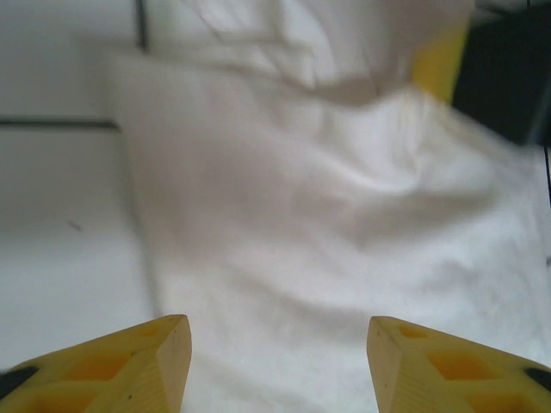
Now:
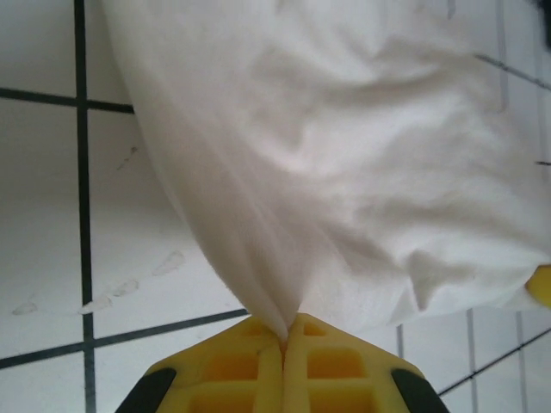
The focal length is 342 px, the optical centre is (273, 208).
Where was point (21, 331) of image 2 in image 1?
out of view
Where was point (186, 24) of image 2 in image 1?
[251, 235]
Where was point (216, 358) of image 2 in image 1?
on the gripper
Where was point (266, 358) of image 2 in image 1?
on the gripper
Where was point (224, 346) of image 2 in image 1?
on the gripper
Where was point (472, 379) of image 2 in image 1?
out of view
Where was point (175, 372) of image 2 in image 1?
on the gripper
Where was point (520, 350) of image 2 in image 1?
out of view
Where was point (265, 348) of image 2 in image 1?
on the gripper
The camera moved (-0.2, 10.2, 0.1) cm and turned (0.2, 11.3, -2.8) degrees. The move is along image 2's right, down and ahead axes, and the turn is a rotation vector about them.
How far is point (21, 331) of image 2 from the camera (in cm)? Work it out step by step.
In image 1: out of view, so can't triangulate
Depth by eye ≈ 12.5 cm
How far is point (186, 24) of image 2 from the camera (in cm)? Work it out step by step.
In image 1: (251, 235)
Lens distortion: small
Without the rotation = (251, 235) rotated by (-0.2, -11.3, 2.8) degrees = (180, 234)
Shift in y = 234 − 24 = 210 px
Pixels from centre = 234 − 208 = 26 px
Depth = (focal length × move down − pixels from centre × move ahead) / shift = (342 × 10.2 − 26 × 0.1) / 210 = (3488.4 − 2.6) / 210 = 3485.8 / 210 = 16.6 cm
